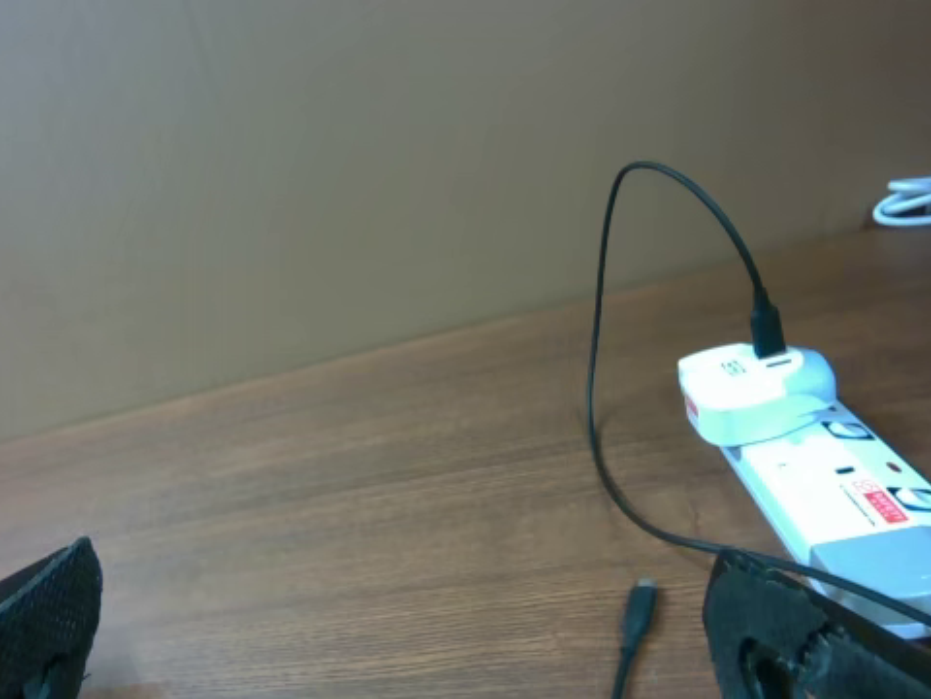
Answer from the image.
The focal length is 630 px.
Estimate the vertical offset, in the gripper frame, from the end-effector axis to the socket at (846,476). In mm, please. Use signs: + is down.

101

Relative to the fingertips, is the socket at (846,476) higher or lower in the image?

higher

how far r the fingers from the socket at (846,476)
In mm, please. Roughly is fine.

280

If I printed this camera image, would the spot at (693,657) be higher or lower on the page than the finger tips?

lower

